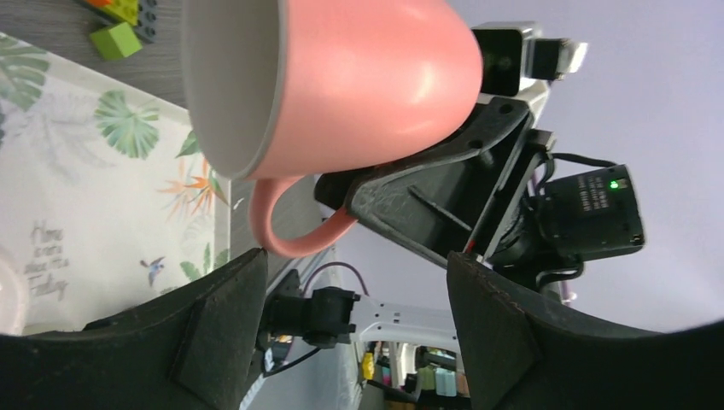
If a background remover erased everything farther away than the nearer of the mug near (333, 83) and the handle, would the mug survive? yes
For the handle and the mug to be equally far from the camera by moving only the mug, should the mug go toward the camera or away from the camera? away from the camera
